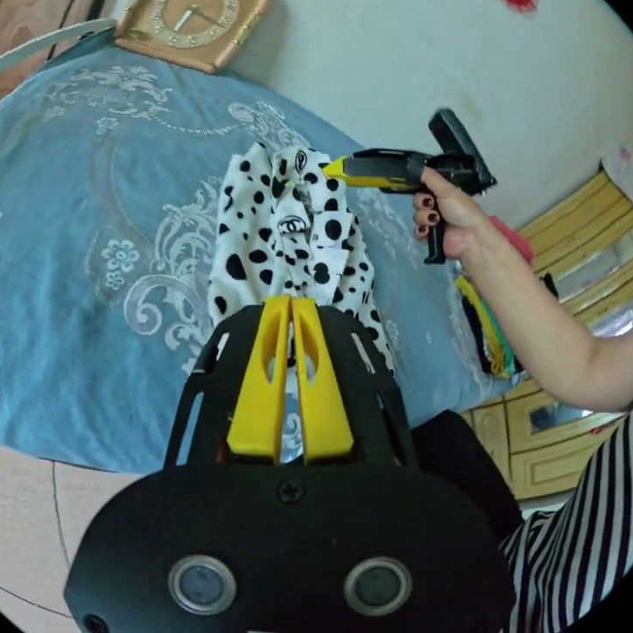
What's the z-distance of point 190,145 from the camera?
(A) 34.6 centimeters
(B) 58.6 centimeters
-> A
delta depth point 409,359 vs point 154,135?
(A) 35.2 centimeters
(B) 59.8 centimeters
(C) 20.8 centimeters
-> C
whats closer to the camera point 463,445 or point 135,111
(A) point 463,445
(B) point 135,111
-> B
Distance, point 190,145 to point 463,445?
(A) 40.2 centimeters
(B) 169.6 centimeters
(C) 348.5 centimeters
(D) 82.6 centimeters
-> D
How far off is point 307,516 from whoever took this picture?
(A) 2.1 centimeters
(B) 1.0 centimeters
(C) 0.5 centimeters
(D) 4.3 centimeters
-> D
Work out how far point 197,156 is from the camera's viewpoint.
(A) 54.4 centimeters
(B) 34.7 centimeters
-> B
